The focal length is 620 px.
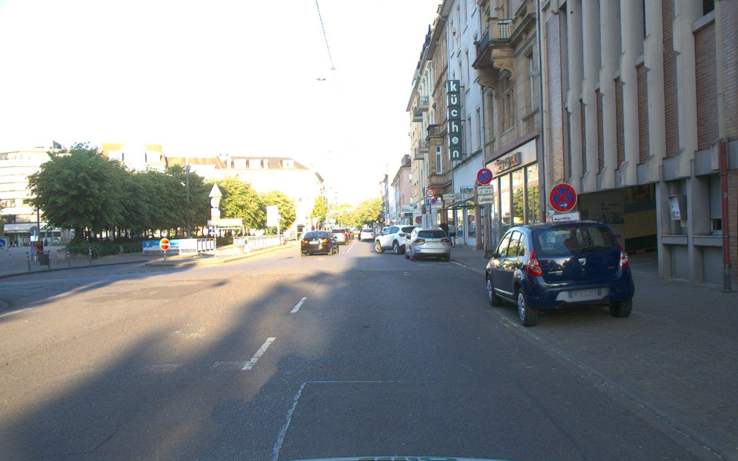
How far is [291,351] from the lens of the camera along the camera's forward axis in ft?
25.4

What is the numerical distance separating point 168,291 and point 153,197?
143 feet

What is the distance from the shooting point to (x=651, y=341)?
7763 mm

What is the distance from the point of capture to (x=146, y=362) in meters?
7.41

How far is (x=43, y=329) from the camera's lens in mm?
10837

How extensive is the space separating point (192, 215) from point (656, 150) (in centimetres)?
5490

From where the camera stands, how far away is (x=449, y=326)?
9734 mm

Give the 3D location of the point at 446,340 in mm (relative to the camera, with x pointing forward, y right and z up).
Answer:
(8538, 982, -1497)

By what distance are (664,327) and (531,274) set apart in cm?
191

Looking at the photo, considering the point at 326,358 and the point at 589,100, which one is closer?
the point at 326,358

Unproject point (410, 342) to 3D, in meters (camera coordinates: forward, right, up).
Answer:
(8.39, 0.48, -1.49)

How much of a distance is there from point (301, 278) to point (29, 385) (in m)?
12.7

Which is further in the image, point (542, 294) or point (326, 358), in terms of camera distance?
point (542, 294)

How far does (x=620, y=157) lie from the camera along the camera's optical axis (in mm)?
16334

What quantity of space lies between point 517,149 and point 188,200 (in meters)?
43.8

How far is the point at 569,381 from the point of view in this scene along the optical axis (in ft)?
20.7

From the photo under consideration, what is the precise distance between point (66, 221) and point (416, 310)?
36.5m

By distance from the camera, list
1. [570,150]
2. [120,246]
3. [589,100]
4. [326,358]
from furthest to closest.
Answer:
[120,246], [570,150], [589,100], [326,358]

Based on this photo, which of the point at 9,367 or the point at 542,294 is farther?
the point at 542,294

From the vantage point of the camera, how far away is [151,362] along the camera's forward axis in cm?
743

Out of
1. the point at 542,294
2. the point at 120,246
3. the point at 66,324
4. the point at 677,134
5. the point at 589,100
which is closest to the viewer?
the point at 542,294

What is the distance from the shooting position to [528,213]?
983 inches

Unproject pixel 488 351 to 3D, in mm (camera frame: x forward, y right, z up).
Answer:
(7771, 1418, -1494)
